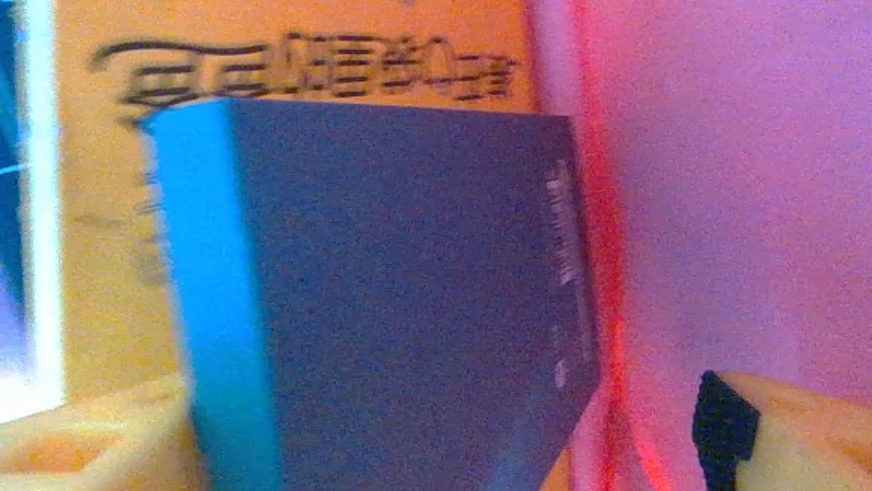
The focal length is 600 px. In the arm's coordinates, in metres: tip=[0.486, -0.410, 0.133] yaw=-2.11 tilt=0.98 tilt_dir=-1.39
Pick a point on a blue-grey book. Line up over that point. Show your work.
Blue-grey book: pixel (393, 314)
Where the gripper would land: (438, 389)
Gap right in the image ~ -0.010 m
Gap up in the image ~ 0.014 m
Image right, in the arm's axes = (cos(yaw), sin(yaw)) = (cos(-2.11), sin(-2.11)) = (-0.513, -0.858)
Image up, in the arm's axes = (-sin(yaw), cos(yaw)) = (0.858, -0.513)
Move = gap right * image right + gap up * image up = -0.010 * (-0.513, -0.858) + 0.014 * (0.858, -0.513) = (0.017, 0.001) m
New position = tip + move = (0.486, -0.410) + (0.017, 0.001) = (0.503, -0.409) m
Distance to move = sqrt(0.017**2 + 0.001**2) = 0.017 m
Already lined up (within 0.02 m)? 0.017 < 0.02, so yes
